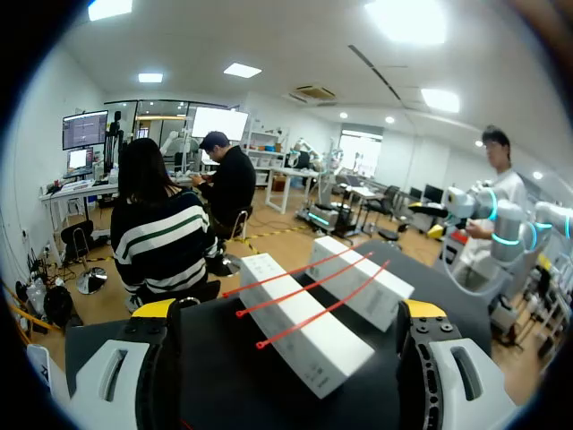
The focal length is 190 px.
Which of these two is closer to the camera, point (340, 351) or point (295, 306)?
point (340, 351)

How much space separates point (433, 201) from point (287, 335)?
470.4 centimetres

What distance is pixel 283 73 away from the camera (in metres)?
2.665

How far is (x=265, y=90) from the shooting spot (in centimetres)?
366.2

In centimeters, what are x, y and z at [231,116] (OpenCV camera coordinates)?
(-66.5, -118.3, 182.3)

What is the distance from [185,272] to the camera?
0.559 metres

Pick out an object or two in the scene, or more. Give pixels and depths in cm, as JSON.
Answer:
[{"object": "long white rectangular box", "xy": [322, 354], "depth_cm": 18.8}]

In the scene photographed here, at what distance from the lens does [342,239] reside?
2763mm

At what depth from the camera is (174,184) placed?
0.602 meters

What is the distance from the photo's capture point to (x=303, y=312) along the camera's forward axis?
0.251 m

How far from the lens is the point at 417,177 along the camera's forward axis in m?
3.752

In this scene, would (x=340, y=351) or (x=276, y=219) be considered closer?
(x=340, y=351)

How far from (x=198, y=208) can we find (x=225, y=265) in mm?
1135

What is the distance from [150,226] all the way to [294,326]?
511 millimetres

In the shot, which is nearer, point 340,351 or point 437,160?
point 340,351

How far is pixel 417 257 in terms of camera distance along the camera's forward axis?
256.5cm

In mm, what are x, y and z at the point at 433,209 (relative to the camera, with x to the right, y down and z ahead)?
(430, -37, 452)

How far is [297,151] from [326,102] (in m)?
2.291
